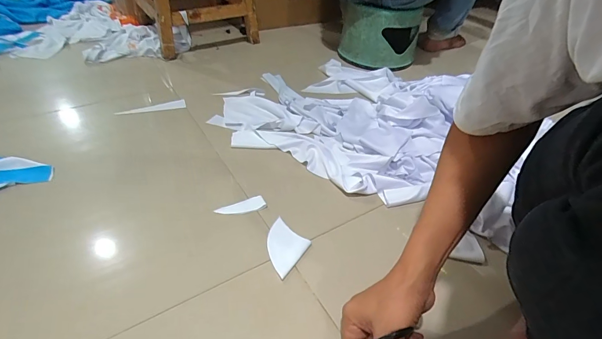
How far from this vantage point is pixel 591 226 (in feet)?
0.623

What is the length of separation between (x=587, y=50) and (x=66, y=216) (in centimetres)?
71.9

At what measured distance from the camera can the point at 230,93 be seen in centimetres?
86.2

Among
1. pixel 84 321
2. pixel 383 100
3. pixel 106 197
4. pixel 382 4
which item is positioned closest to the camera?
pixel 84 321

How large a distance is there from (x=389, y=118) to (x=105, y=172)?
0.578 meters

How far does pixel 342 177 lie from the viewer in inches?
25.21

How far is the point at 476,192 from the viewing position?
39.1 cm

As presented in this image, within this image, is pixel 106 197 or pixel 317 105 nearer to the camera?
pixel 106 197

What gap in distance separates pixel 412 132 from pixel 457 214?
0.330m

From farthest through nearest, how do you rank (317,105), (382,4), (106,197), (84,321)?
(382,4) > (317,105) > (106,197) > (84,321)

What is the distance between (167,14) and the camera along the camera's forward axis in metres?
0.915

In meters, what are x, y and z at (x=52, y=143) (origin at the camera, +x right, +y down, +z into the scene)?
(-0.489, -0.052, 0.651)

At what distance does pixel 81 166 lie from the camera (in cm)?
63.0

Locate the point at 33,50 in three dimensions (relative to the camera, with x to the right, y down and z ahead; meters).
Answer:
(-0.775, -0.343, 0.959)

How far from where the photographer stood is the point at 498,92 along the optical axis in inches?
12.38

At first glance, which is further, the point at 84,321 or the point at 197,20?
the point at 197,20

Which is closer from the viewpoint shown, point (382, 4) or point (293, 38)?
point (382, 4)

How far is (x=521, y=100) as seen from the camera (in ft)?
1.012

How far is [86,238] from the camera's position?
0.583m

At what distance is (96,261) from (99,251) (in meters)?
0.017

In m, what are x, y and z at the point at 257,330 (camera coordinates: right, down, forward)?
(-0.056, 0.207, 0.427)

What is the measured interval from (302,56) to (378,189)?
675 mm

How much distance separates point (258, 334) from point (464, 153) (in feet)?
1.115
